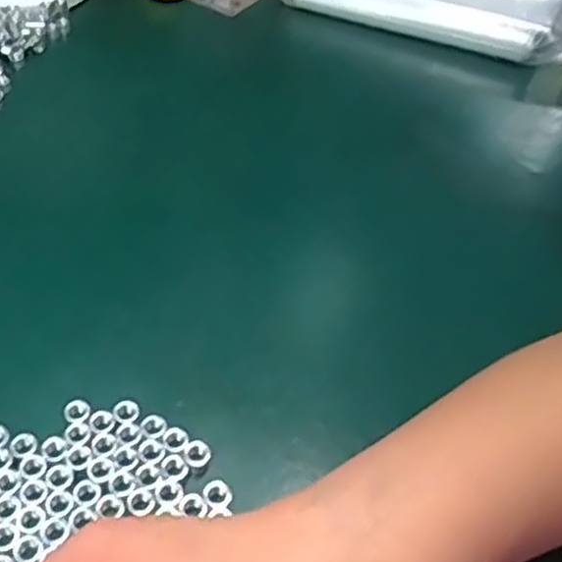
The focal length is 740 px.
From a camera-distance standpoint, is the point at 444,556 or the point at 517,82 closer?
the point at 444,556

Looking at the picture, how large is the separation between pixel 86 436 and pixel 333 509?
14.5 cm

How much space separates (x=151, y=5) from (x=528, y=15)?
1.108 ft

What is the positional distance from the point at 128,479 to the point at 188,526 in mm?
98

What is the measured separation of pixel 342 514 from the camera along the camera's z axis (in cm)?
24.6

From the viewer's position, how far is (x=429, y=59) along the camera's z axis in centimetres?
63.1

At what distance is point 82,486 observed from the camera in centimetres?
33.1

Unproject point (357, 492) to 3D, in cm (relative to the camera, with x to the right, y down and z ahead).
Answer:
(2.4, 6.8, 25.4)

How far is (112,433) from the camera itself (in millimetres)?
349

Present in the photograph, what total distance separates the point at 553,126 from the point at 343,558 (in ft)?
1.457

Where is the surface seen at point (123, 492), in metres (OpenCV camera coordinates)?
(-0.069, 0.091, 0.330)

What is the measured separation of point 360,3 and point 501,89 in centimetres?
14.3

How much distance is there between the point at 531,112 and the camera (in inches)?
22.89

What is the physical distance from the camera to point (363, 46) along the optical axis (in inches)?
25.51

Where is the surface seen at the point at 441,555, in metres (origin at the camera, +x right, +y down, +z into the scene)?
(0.049, 0.084, 0.245)

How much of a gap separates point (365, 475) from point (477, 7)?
0.463m

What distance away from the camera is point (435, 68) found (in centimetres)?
63.1

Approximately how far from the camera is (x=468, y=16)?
1.969 ft

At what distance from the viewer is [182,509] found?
1.076 feet
